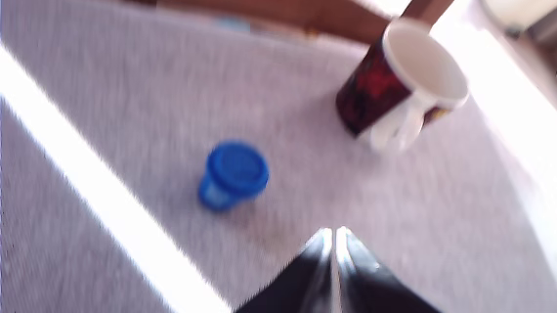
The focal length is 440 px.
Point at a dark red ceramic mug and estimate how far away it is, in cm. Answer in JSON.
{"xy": [407, 82], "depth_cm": 31.6}
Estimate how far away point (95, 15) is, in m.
0.297
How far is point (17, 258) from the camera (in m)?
0.209
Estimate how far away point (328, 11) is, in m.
0.478
